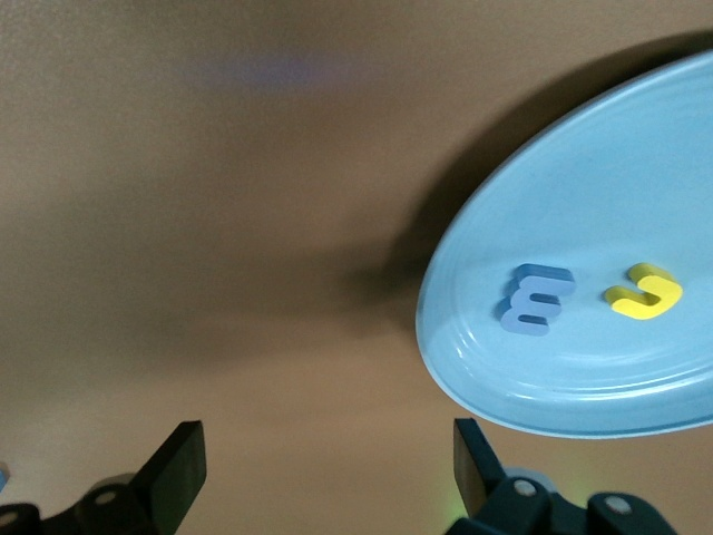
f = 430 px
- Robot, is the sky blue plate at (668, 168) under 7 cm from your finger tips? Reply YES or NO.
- NO.
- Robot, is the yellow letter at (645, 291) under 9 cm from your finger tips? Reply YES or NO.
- NO.
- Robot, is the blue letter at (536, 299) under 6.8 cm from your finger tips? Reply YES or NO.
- NO.
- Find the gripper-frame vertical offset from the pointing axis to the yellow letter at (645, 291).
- 4.7 cm up.
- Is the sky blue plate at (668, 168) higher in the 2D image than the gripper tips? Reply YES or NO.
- YES.
